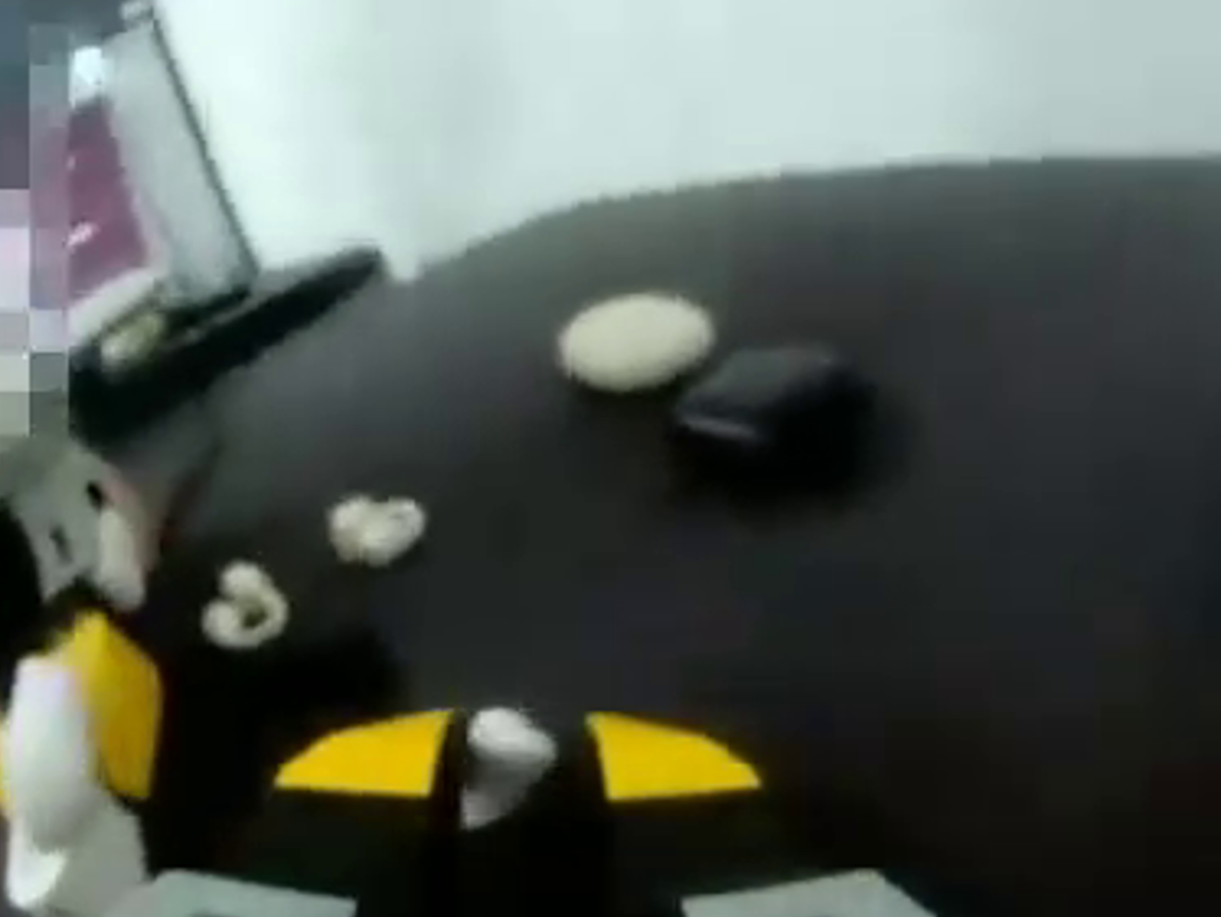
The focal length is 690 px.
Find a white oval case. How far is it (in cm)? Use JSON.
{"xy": [631, 344], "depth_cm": 25.0}
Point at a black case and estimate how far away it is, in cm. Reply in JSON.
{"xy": [772, 399], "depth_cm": 17.5}
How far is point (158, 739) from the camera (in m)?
0.163
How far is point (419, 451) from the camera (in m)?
0.289
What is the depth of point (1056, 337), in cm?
17.2
